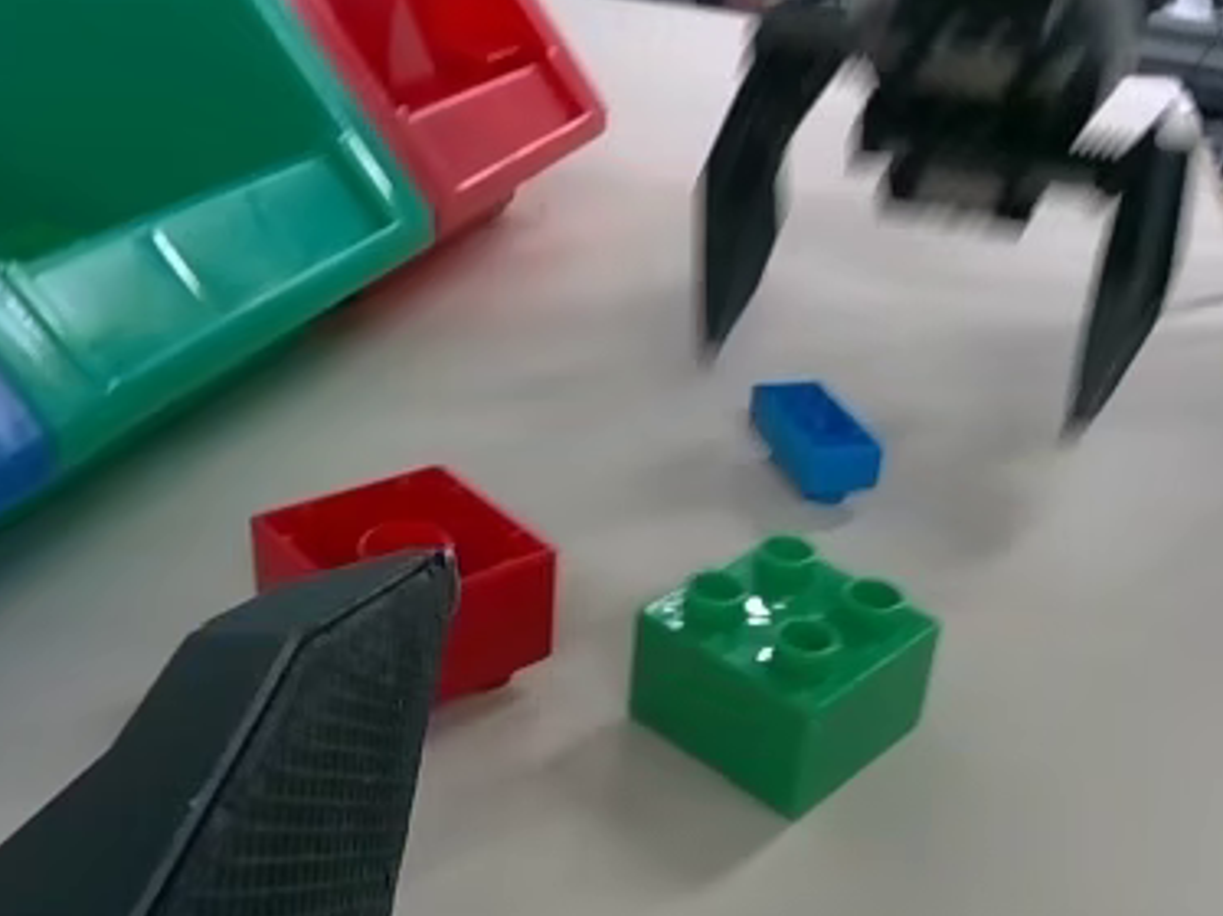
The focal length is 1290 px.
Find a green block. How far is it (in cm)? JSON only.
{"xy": [783, 665], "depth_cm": 17.7}
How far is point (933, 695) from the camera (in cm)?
21.0
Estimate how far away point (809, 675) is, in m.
0.176
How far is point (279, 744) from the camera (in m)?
0.069
